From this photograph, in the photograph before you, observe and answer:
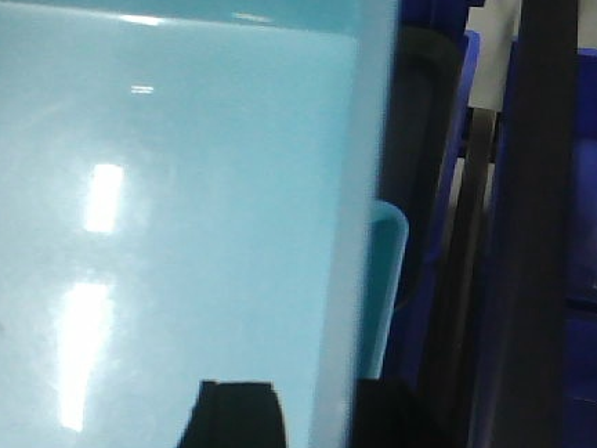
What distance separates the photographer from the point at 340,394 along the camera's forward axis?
9.3 cm

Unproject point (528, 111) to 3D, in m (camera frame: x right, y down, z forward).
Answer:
(0.139, -0.068, 0.416)

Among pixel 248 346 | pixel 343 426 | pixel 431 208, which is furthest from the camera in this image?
pixel 431 208

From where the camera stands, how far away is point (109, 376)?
0.194m

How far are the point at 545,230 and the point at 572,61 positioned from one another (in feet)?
0.442

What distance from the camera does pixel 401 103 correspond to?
1.542 ft

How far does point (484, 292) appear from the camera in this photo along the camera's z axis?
0.364 meters

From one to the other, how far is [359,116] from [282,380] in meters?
0.103

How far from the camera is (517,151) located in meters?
0.402

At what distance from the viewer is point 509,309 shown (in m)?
0.345

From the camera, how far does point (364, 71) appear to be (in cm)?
11.6

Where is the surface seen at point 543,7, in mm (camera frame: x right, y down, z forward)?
(164, -144, 464)

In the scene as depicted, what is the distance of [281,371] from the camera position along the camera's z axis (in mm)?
196

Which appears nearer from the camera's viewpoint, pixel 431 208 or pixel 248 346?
pixel 248 346

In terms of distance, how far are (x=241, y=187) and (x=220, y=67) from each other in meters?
0.040

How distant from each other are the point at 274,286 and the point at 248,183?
3.3 cm

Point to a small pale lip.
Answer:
(390, 280)

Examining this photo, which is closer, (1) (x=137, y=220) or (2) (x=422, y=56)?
(1) (x=137, y=220)
